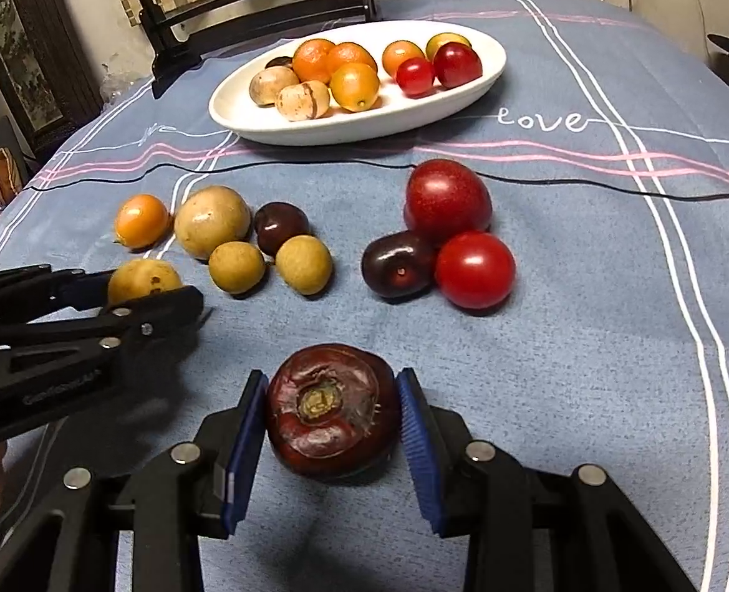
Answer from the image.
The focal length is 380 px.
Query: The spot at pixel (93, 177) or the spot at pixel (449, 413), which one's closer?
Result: spot at pixel (449, 413)
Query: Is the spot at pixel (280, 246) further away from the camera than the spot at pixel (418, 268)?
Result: yes
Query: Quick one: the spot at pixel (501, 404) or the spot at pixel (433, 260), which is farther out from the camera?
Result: spot at pixel (433, 260)
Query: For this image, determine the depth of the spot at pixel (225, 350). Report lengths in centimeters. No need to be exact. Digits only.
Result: 17
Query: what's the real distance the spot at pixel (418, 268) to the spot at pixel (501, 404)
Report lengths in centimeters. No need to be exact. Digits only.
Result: 6
